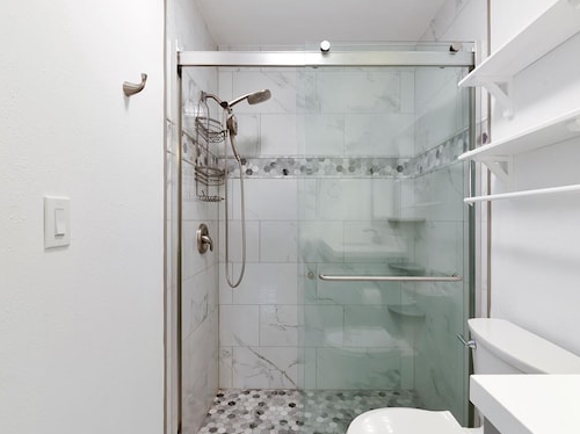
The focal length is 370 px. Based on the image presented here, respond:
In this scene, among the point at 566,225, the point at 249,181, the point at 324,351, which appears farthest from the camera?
the point at 249,181

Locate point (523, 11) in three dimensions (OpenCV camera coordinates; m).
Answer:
(0.81, -0.72, 1.23)

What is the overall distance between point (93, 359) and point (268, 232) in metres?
1.56

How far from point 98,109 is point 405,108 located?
1.19 m

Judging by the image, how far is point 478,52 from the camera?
1551 millimetres

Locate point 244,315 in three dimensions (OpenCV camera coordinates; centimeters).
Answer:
(-31, 67, 255)

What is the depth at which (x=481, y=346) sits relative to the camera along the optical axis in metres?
1.17

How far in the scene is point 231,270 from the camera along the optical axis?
2.57m

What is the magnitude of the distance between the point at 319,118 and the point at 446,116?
22.3 inches

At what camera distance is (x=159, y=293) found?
5.07 ft

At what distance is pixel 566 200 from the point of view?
1.01 metres

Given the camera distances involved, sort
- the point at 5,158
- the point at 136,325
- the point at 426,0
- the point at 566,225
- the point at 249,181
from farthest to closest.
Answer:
the point at 249,181, the point at 426,0, the point at 136,325, the point at 566,225, the point at 5,158

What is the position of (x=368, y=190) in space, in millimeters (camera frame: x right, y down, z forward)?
(349, -115, 1608)

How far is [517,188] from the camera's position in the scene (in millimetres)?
1262

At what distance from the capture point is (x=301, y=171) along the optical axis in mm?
1701

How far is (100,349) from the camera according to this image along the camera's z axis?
3.53 feet

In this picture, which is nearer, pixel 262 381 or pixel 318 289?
pixel 318 289

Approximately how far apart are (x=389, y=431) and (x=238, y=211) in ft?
5.47

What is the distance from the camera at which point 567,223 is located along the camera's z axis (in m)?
1.01

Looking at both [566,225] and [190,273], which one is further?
[190,273]

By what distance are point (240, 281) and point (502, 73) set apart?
1.87 metres

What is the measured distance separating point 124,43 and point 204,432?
1.89m

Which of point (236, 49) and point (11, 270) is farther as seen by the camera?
point (236, 49)
